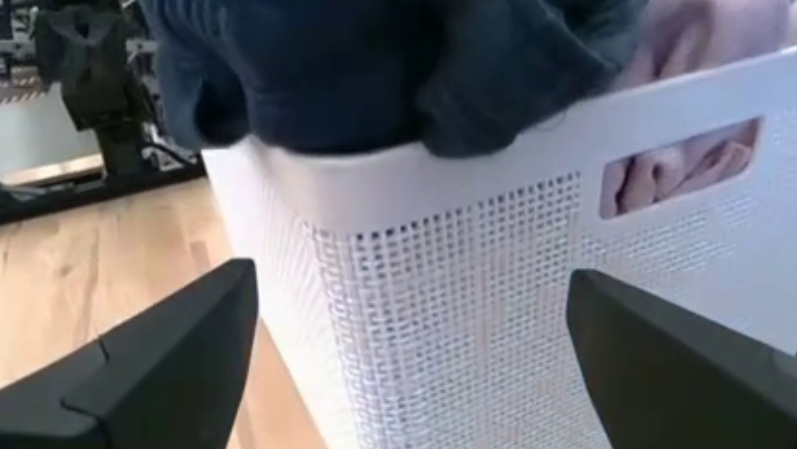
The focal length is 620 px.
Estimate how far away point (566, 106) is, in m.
0.161
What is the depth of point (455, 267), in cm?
21.3
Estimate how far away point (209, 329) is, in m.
0.087
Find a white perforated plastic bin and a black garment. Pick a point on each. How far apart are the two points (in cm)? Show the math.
White perforated plastic bin: pixel (418, 250), depth ~ 20.3 cm
Black garment: pixel (432, 31), depth ~ 16.7 cm
Offset across the image ~ 6.1 cm
Depth offset = 20.3 - 16.7 = 3.6 cm
Straight-line distance = sqrt(offset across the image**2 + depth offset**2) = sqrt(6.1**2 + 3.6**2) = 7.1 cm
